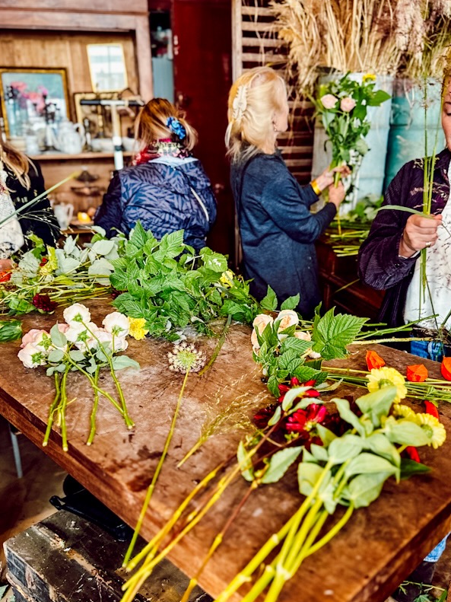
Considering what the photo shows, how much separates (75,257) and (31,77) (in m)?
2.53

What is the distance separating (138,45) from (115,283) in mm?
2650

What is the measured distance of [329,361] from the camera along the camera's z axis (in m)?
1.32

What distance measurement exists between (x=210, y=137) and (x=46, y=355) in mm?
3269

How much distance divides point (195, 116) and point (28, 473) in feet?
9.13

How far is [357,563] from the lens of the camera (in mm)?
748

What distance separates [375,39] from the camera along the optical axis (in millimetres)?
2826

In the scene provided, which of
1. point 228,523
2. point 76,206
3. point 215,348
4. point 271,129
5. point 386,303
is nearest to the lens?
point 228,523

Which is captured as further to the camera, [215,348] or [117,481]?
[215,348]

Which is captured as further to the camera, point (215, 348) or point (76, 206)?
point (76, 206)

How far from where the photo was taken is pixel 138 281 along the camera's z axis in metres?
1.47

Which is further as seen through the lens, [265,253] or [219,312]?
[265,253]

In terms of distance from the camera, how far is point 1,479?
266 cm

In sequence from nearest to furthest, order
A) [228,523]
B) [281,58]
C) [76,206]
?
[228,523] → [281,58] → [76,206]

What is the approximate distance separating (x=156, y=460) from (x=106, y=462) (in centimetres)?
9

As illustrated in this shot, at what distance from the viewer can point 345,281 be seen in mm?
2782

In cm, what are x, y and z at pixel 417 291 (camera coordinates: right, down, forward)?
(62, -3, 178)

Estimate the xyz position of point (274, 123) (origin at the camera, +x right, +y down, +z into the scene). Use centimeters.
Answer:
(22, -77, 247)

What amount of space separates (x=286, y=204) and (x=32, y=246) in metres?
1.18

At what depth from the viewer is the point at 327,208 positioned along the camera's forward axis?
260cm

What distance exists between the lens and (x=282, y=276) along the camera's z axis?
2.62 metres

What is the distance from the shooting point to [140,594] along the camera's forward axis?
58.2 inches

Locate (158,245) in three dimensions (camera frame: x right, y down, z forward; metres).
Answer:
(-0.18, -0.15, 1.52)
